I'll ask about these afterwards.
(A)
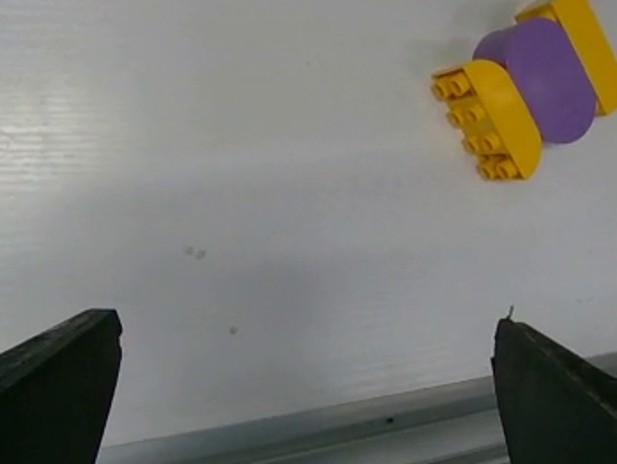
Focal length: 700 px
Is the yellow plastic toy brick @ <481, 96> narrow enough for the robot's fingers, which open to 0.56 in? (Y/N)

N

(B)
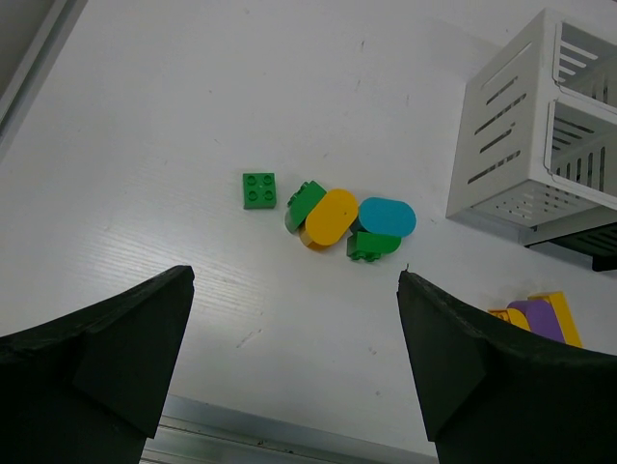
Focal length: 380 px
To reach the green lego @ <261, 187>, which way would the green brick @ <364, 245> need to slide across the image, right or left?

left

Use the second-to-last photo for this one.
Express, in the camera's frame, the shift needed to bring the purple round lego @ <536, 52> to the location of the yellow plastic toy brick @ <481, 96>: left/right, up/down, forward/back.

1.1 in left, 0.9 in down and 0.3 in back

